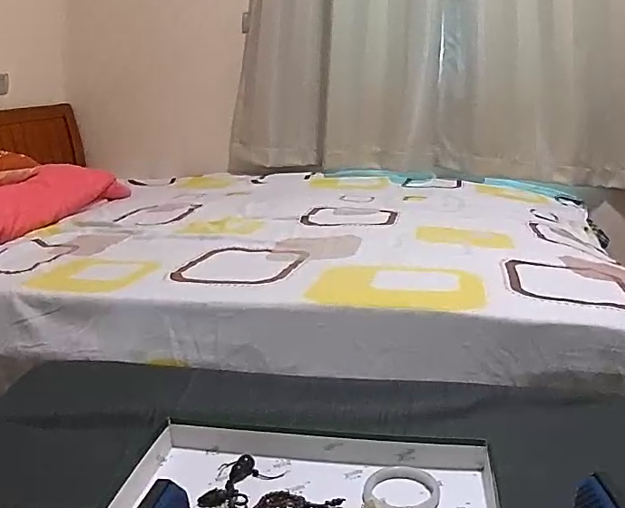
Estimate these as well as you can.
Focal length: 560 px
If I'm looking through this camera, how far away is the spot at pixel (169, 139)? Give it in feet.
7.5 feet
Distance from camera to the spot at pixel (605, 193): does it exceed 10 feet? Return a boolean.
False
Distance between the spot at pixel (219, 229) and the spot at pixel (221, 416) please
Give it in feet.
2.4 feet
how far away is the spot at pixel (221, 416) from the camera in this shot
Give it in feet.
2.0 feet
For my depth test, please say which of the spot at pixel (219, 229) and the spot at pixel (299, 107) is the farther object.
The spot at pixel (299, 107)
how far is it the spot at pixel (542, 233) to the spot at pixel (299, 107)
Give it in feet.
3.7 feet
depth of the spot at pixel (542, 233)
Give it in feet.
4.1 feet
How far back from the lens is the spot at pixel (127, 47)? Give it in feet.
7.3 feet
